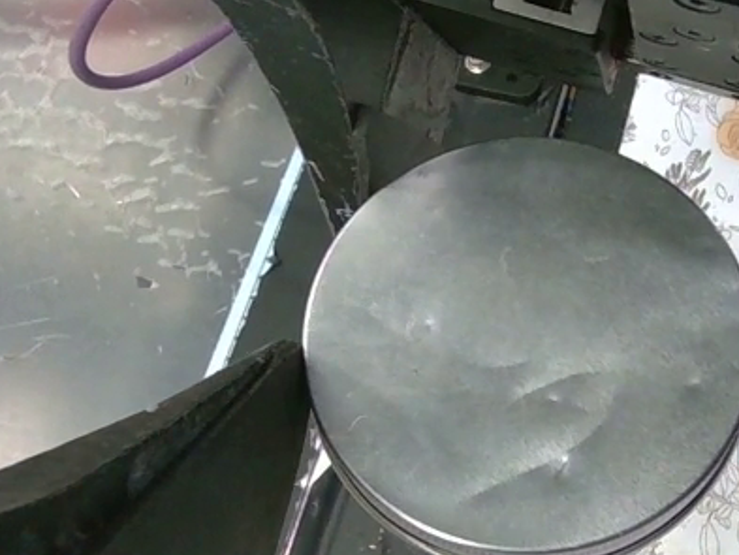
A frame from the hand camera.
Prompt: What's the distance from my viewpoint to the spot at pixel (113, 516), in mm?
Response: 90 millimeters.

Prompt: What's the distance from my viewpoint to the spot at pixel (262, 209), in mm?
Response: 447 millimeters.

Prompt: What's the distance from my viewpoint to the spot at pixel (493, 23), in mm?
Response: 157 millimeters.

Prompt: What's the distance from my viewpoint to the spot at pixel (495, 554), in mm?
Response: 131 millimeters.

Prompt: What's the distance from my viewpoint to the spot at pixel (226, 522), in mm?
Response: 117 millimeters.

Prompt: What's the distance from my viewpoint to the spot at pixel (446, 271), in mm?
Response: 151 millimeters.

Prompt: How far back from the lens is the spot at pixel (523, 6), in mm?
Response: 151 millimeters.

Prompt: What distance is there between the spot at pixel (495, 554) and the spot at pixel (113, 516), in mm?
Response: 65 millimeters.

